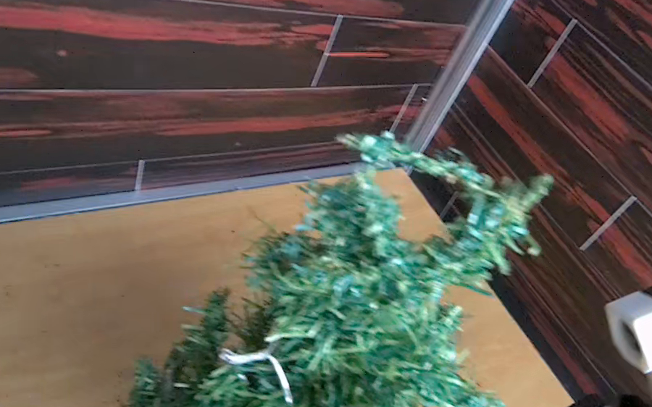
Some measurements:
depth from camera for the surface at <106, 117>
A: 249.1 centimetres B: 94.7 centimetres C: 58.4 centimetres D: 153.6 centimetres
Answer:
C
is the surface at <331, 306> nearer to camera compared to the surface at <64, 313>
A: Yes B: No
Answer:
A
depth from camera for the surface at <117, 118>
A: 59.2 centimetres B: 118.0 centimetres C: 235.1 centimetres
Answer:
A
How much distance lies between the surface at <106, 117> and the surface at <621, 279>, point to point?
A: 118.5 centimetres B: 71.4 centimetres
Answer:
B
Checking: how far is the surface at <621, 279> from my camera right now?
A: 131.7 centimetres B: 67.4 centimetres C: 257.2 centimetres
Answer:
B
